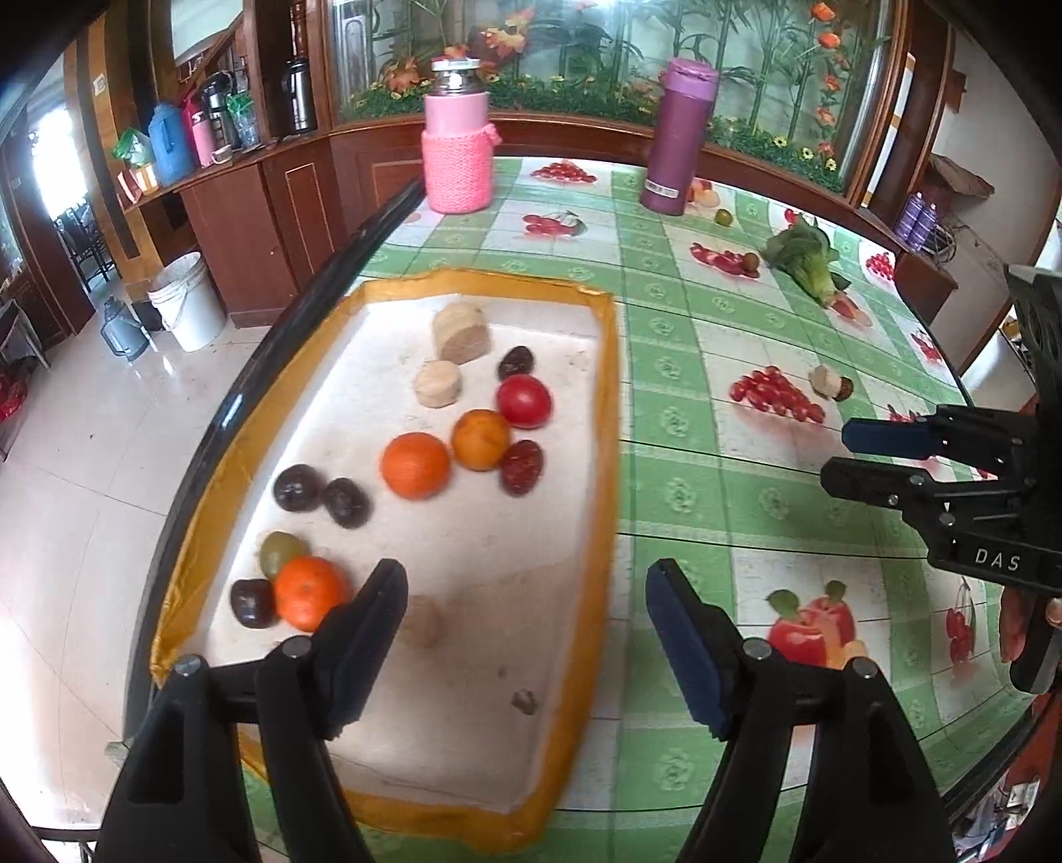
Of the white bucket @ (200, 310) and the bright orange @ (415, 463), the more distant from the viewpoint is the white bucket.
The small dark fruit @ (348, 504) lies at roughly 18.8 cm from the camera.
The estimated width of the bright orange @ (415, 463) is 3.4 cm.
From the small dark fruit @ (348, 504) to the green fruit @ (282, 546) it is 4.0 cm.
